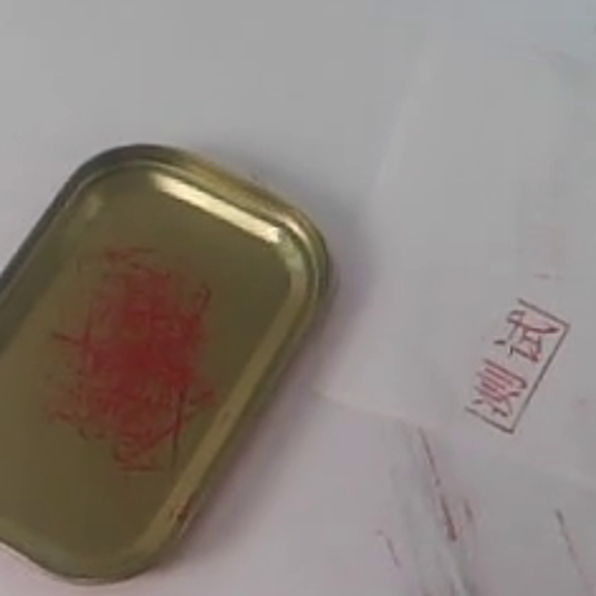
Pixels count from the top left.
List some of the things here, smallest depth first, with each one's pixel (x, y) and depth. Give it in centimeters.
1. red stamp: [130, 380], 35.6 cm
2. red stamp: [526, 342], 36.0 cm

